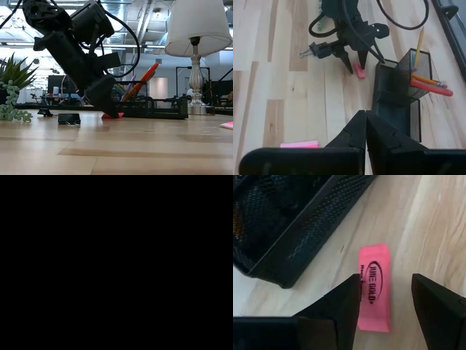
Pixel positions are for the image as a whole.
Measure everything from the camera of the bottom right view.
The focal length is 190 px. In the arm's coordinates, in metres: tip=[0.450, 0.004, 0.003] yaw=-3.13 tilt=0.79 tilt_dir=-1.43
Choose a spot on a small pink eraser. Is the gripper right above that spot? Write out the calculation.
Small pink eraser: at (374, 286)
Where the gripper would land: (387, 283)
Offset right in the image ≈ -0.007 m
Offset up in the image ≈ -0.002 m
Image right, in the arm's axes = (cos(yaw), sin(yaw)) = (cos(-3.13), sin(-3.13)) = (-1.000, -0.012)
Image up, in the arm's axes = (-sin(yaw), cos(yaw)) = (0.012, -1.000)
Move = offset right × image right + offset up × image up = -0.007 × (-1.000, -0.012) + (-0.002) × (0.012, -1.000) = (0.007, 0.002) m
Target = tip + move = (0.450, 0.004) + (0.007, 0.002) = (0.457, 0.006) m
Distance to move = √(0.007² + 0.002²) = 0.007 m
Lined up (within 0.02 m)? 0.007 < 0.02, so yes
